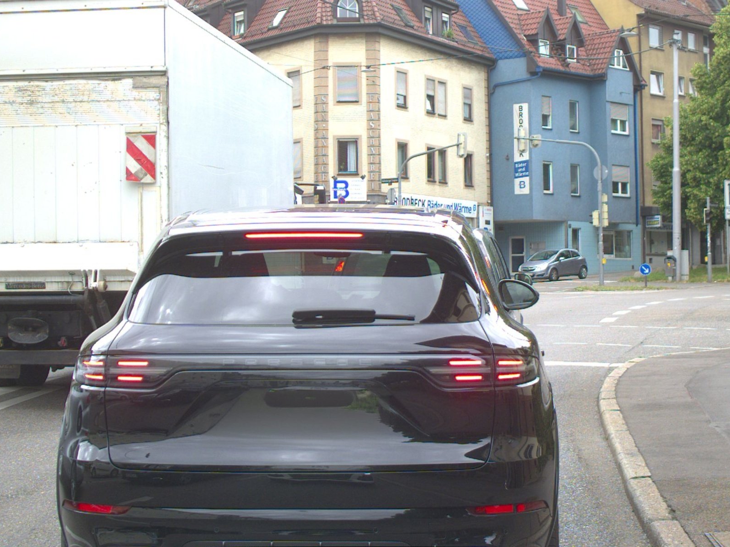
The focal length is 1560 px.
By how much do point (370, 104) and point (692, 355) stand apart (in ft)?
167

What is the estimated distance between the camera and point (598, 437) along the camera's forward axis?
11.8m

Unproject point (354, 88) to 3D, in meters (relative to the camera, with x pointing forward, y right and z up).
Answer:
(69.07, -0.45, 8.15)

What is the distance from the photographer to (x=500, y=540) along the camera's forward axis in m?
5.54

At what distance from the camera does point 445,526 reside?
220 inches

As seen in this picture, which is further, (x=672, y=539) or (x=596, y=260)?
(x=596, y=260)

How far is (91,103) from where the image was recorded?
13.2m

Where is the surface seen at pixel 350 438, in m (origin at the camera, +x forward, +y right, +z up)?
(5.59, -0.05, -0.59)

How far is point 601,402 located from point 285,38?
58508mm

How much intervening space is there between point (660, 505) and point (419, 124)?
208 ft

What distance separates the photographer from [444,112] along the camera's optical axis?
7341cm

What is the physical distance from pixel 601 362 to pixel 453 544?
1346cm

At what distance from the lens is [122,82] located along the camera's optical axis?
13202 millimetres

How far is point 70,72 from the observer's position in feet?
43.5

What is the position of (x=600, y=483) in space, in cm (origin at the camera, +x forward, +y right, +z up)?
(949, 143, -127)

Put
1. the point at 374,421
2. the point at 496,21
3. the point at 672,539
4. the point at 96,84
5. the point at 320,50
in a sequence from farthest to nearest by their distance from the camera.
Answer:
the point at 496,21
the point at 320,50
the point at 96,84
the point at 672,539
the point at 374,421

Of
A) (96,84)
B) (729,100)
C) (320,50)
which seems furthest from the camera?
(320,50)

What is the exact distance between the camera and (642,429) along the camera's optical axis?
38.3 feet

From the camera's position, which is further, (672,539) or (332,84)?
(332,84)

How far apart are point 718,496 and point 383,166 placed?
6072 centimetres

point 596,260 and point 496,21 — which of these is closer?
point 596,260

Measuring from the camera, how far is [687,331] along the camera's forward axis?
25110mm

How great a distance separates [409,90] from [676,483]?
6224 cm
